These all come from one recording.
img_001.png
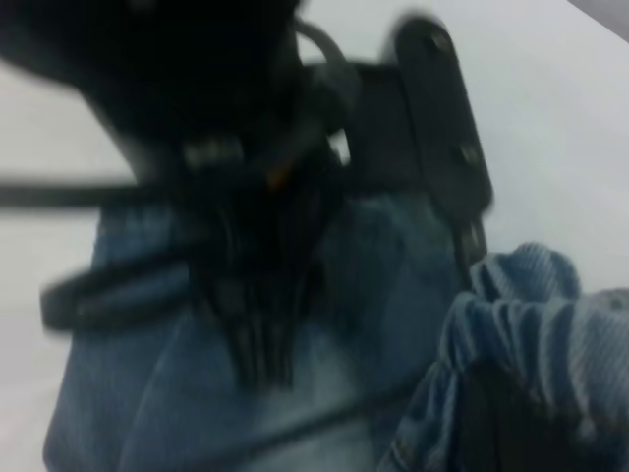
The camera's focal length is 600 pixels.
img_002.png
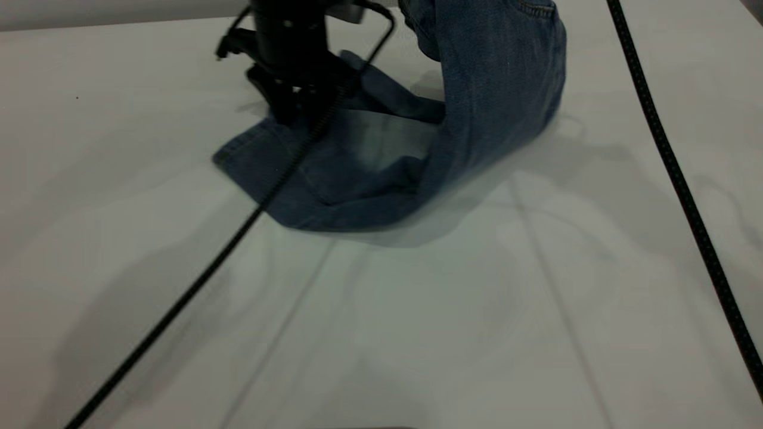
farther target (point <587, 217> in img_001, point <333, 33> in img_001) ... point <333, 33> in img_001
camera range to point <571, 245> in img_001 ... 33.2 centimeters
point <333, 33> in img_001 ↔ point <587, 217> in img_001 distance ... 20.3 centimeters
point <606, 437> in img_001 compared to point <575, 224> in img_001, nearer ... point <606, 437> in img_001
